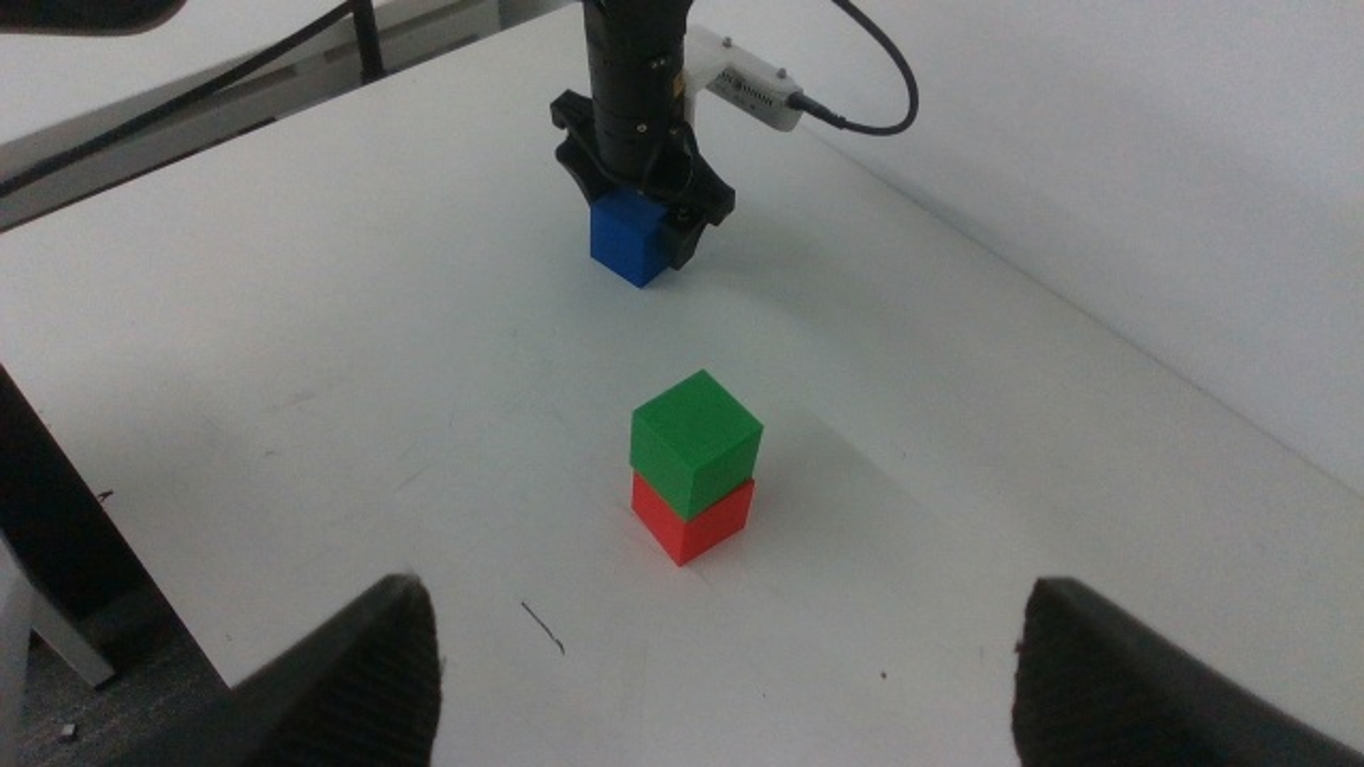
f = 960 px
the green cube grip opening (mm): 67
